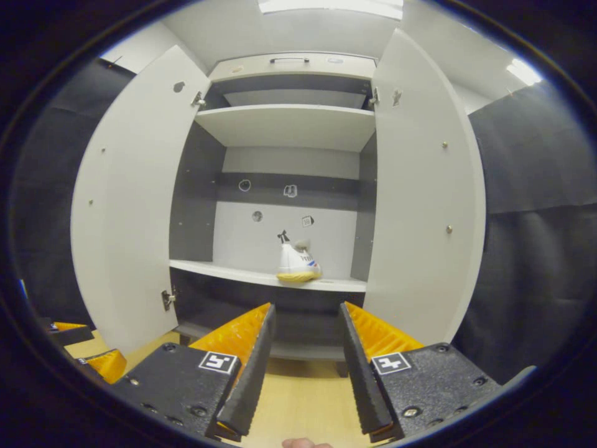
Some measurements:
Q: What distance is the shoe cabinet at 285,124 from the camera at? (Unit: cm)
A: Approximately 51.1 cm.
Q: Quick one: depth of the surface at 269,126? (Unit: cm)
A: Approximately 52.1 cm.
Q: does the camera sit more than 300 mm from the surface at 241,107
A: Yes.
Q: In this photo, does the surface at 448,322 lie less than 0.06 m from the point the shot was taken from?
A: No.
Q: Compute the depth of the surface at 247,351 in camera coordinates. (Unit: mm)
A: Approximately 81 mm.
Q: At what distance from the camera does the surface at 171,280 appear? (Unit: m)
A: Approximately 0.409 m.
